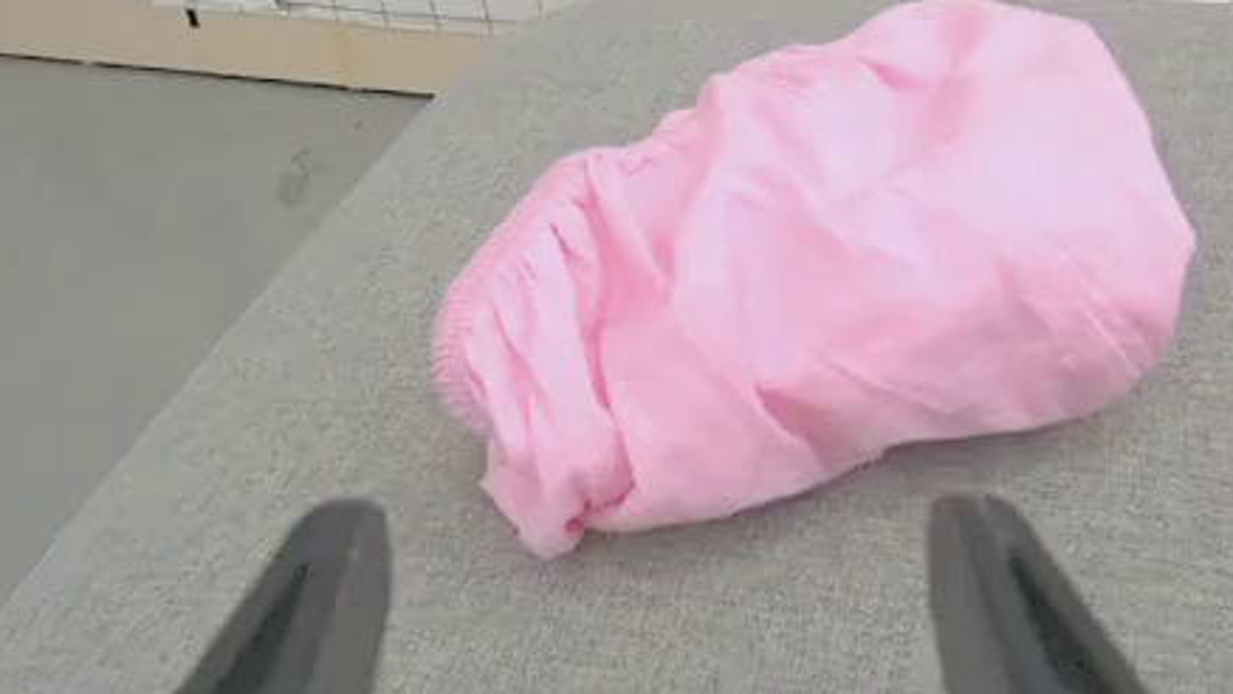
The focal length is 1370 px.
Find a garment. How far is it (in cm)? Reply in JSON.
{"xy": [799, 286], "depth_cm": 28.2}
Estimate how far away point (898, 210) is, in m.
0.284
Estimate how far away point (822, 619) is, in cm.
29.4
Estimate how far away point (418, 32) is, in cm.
119.6
